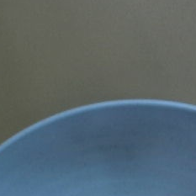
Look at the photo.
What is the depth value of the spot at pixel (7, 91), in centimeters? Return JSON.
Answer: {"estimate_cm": 21.9}
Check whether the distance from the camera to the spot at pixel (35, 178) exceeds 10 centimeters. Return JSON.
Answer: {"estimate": true}
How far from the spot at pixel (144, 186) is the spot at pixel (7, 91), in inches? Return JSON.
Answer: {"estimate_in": 3.6}
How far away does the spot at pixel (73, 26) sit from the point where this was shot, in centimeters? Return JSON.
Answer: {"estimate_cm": 22.5}
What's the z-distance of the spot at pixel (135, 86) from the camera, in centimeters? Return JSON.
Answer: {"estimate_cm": 21.9}
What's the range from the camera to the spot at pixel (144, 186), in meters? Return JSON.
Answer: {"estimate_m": 0.204}
